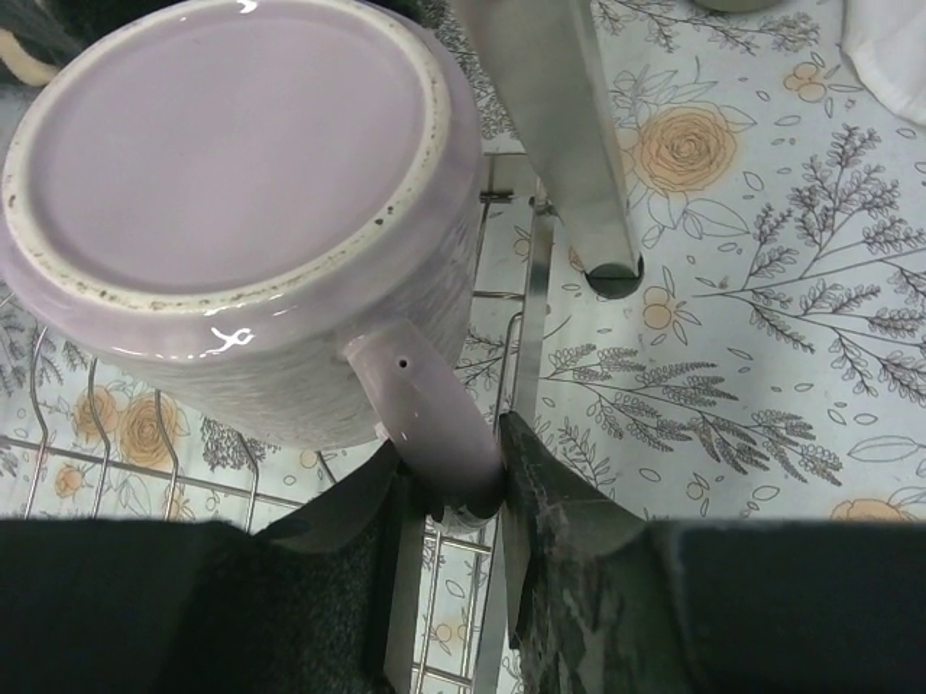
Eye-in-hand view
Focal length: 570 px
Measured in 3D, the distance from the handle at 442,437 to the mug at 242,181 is 6.4 cm.
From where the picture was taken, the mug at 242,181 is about 11.2 cm away.
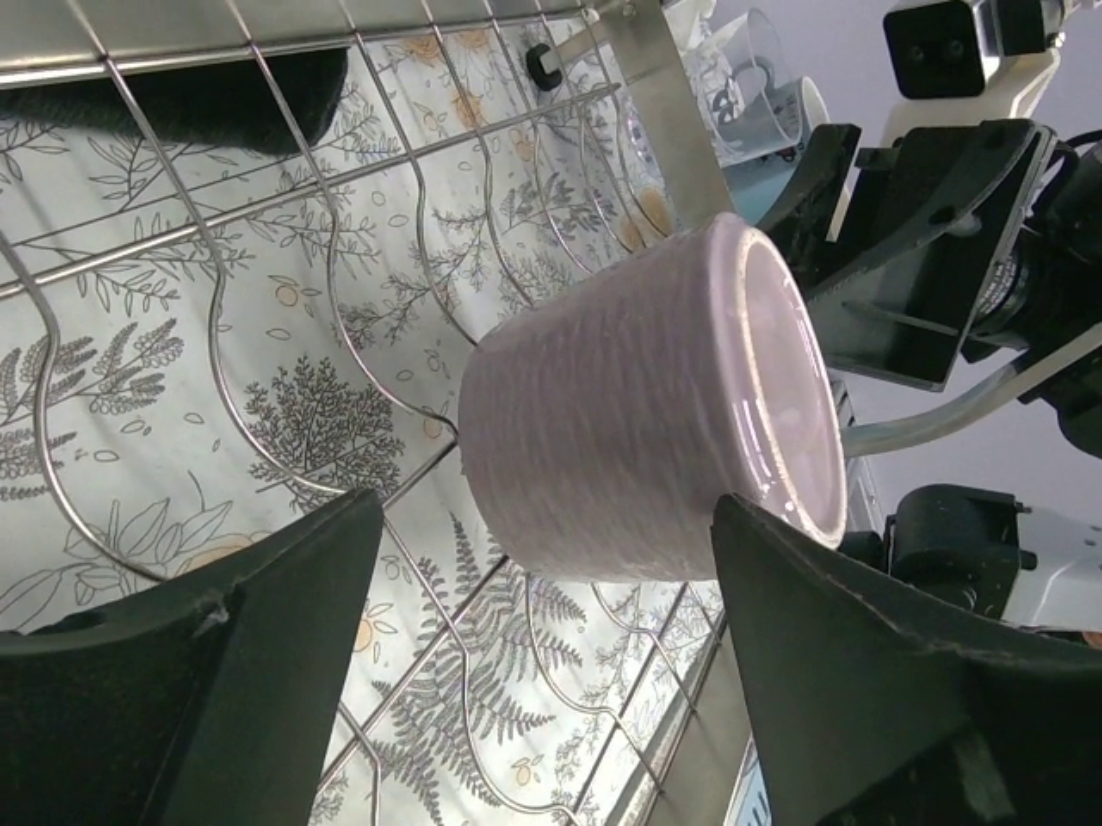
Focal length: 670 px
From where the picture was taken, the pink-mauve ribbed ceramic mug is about 16.0 cm away.
